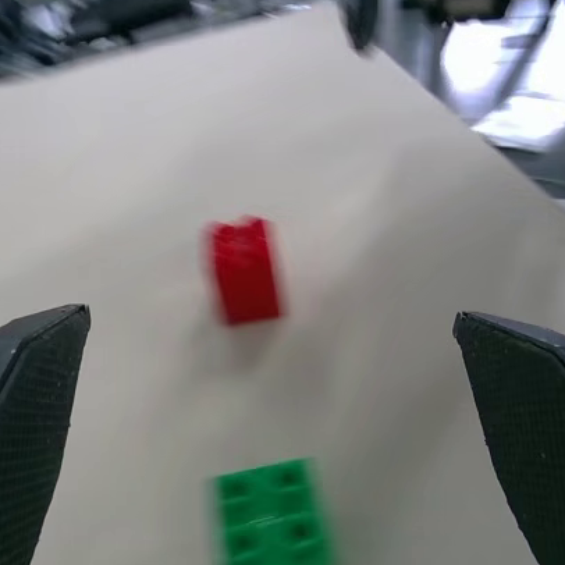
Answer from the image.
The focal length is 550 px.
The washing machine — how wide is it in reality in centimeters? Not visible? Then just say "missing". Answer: missing
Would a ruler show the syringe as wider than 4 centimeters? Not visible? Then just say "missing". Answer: missing
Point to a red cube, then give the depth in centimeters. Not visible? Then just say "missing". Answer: (x=245, y=272), 25.7 centimeters
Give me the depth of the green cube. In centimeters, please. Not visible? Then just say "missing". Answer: Approx. 14.9 centimeters
